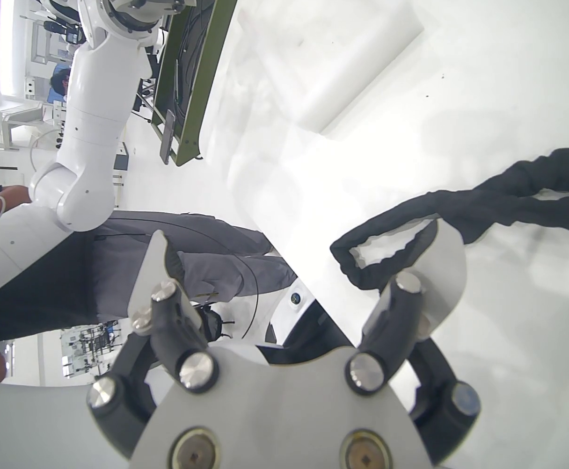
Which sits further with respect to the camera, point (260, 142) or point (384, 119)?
point (260, 142)

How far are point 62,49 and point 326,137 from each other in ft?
19.012

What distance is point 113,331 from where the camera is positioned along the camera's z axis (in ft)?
16.771

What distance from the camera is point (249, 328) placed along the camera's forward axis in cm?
182.1

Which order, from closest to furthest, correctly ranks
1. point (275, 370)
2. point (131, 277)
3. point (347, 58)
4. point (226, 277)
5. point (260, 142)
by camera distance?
point (275, 370) → point (347, 58) → point (260, 142) → point (131, 277) → point (226, 277)

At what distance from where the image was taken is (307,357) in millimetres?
891

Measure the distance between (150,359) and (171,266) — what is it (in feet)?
0.117

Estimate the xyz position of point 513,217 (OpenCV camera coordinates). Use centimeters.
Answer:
(16.8, -1.2, 15.4)

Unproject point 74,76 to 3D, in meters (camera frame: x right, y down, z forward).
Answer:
(-0.310, -0.231, 0.290)

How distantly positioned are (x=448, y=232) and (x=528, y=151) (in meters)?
0.161

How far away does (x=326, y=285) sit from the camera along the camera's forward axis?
322mm

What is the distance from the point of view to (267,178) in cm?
38.8

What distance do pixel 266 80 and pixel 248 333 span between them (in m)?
1.834

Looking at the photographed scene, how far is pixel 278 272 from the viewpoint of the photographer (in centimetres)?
118.6

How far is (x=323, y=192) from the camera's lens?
310mm

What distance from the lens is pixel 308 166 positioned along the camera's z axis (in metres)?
0.324

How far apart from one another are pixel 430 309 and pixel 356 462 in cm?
4.9

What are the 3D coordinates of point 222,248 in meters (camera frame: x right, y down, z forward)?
(-0.287, 0.066, 1.061)

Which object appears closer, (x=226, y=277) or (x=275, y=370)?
(x=275, y=370)

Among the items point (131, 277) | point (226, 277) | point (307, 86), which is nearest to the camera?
point (307, 86)

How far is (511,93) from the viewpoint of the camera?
0.542 feet

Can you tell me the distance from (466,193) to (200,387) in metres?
0.220

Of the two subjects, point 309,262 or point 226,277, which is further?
point 226,277
